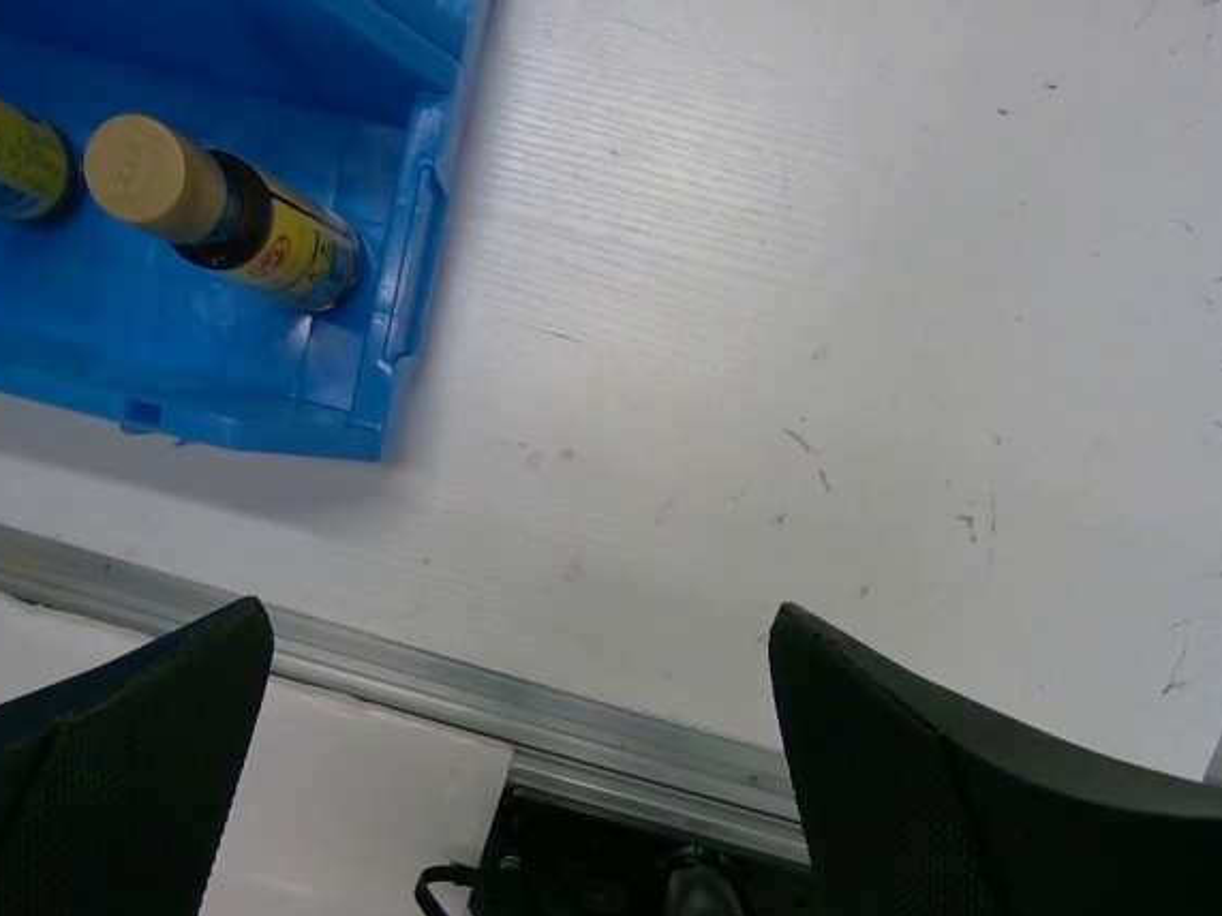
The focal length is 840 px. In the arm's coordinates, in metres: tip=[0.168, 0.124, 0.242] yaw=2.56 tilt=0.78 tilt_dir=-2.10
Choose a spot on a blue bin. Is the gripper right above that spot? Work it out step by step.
Blue bin: pixel (78, 311)
Going straight down, the gripper lands at: (565, 506)
Error right in the picture ≈ -0.220 m
Error up in the picture ≈ 0.085 m
Picture right, in the arm's axes = (cos(yaw), sin(yaw)) = (cos(2.56), sin(2.56)) = (-0.836, 0.549)
Picture up, in the arm's axes = (-sin(yaw), cos(yaw)) = (-0.549, -0.836)
Move = error right * picture right + error up * picture up = -0.220 * (-0.836, 0.549) + 0.085 * (-0.549, -0.836) = (0.137, -0.192) m
Target = tip + move = (0.168, 0.124) + (0.137, -0.192) = (0.305, -0.068) m
Distance to move = sqrt(0.137^2 + (-0.192)^2) = 0.236 m
Lined up (within 0.02 m)? 0.236 >= 0.02, so no
